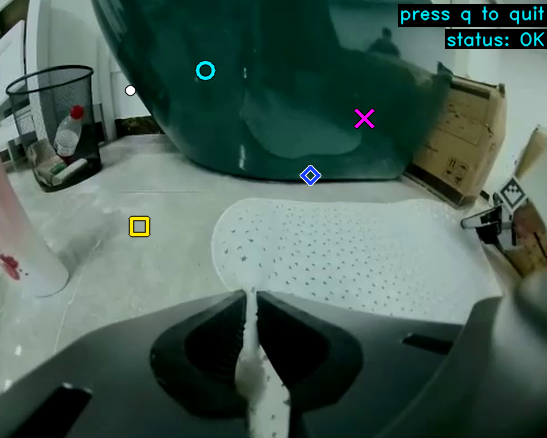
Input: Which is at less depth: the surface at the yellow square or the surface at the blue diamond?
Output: surface at the yellow square
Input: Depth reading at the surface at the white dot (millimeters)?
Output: 459
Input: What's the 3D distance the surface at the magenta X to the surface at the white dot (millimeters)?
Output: 925
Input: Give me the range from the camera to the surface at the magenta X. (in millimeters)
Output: 304
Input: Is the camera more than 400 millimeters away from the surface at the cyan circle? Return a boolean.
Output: false
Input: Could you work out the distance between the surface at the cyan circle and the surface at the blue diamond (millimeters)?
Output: 296
